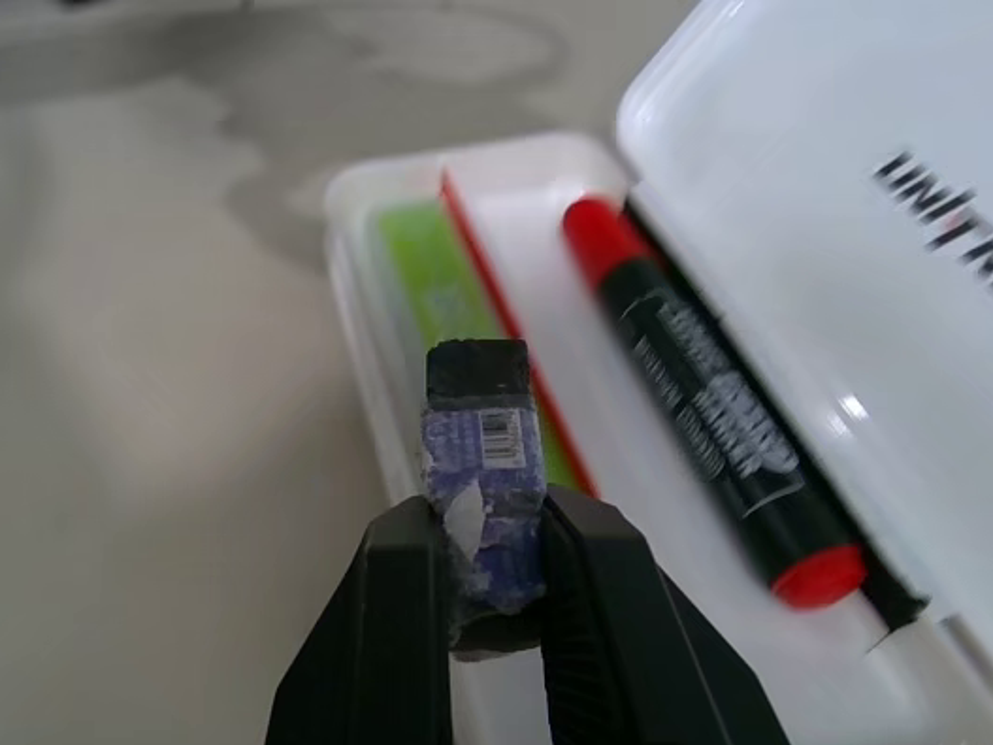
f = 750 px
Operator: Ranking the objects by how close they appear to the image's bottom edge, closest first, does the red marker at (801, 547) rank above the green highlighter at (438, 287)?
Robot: yes
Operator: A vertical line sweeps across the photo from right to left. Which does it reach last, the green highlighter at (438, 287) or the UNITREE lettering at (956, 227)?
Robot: the green highlighter
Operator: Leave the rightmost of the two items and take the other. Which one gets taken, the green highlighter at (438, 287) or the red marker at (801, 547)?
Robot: the green highlighter
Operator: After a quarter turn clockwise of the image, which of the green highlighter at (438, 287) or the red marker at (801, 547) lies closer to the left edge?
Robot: the red marker
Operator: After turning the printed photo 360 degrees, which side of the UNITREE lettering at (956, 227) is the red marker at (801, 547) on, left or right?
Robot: left
